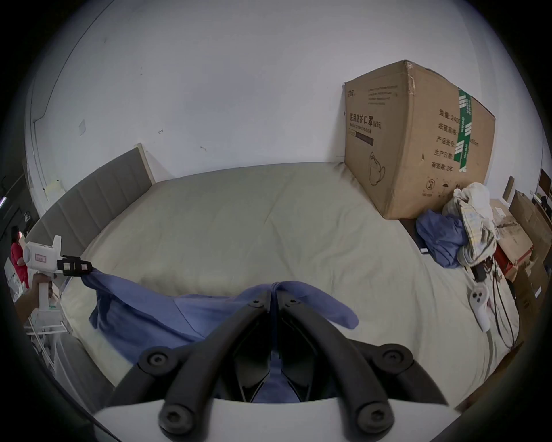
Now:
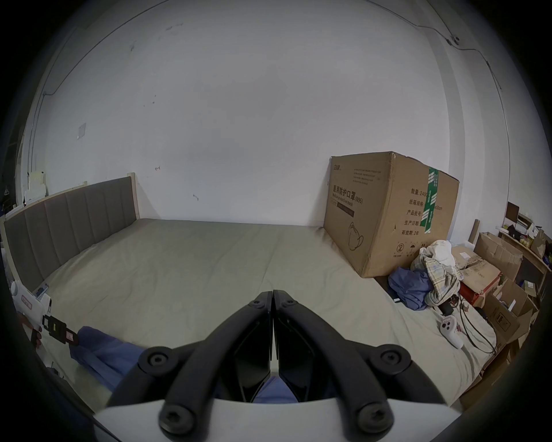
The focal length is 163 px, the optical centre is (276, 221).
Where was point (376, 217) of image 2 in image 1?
[398, 142]
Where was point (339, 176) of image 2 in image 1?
[354, 102]
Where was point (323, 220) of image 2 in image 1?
[343, 155]
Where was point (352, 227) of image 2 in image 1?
[372, 158]
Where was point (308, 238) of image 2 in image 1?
[325, 175]
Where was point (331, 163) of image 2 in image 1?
[344, 90]
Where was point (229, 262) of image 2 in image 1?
[234, 205]
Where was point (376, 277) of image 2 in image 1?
[401, 219]
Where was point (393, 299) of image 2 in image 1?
[420, 249]
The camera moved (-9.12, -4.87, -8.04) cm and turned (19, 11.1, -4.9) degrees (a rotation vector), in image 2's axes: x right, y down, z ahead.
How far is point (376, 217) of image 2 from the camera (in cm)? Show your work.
In image 1: (398, 142)
Lens distortion: too large to triangulate
Depth by eye ≈ 53.8 cm
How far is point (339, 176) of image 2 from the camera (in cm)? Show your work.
In image 1: (354, 102)
Lens distortion: too large to triangulate
Depth by eye ≈ 89.8 cm
